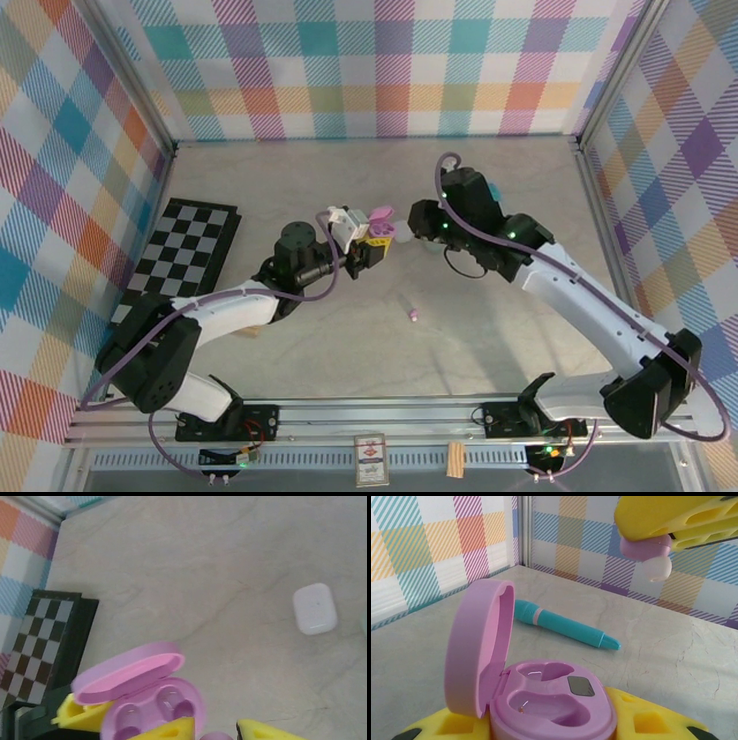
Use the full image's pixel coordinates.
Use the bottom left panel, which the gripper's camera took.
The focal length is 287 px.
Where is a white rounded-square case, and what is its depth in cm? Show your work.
Location: (314, 608)
Edges: (308, 586), (320, 633)
Apparent size = √((320 − 308)² + (633 − 586)²) = 49 px
True size ≈ 5.9 cm
Depth = focal length × true size / apparent size = 287 × 5.9 / 49 = 34.6 cm
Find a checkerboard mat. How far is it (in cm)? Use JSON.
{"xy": [52, 631], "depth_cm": 54.5}
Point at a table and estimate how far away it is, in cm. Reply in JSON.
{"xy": [274, 522], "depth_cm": 41.0}
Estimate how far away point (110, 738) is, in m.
0.153
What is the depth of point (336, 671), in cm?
31.7
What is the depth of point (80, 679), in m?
0.138
